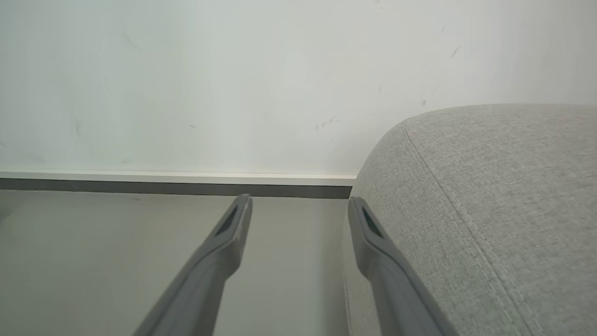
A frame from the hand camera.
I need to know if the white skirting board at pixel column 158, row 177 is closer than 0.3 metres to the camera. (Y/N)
N.

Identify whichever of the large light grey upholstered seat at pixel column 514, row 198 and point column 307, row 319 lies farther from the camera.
Point column 307, row 319.

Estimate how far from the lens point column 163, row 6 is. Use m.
~0.427 metres.

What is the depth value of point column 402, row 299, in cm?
~6.1 centimetres.

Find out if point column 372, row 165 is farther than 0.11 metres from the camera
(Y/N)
Y.

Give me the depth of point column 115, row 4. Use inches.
~16.8 inches.

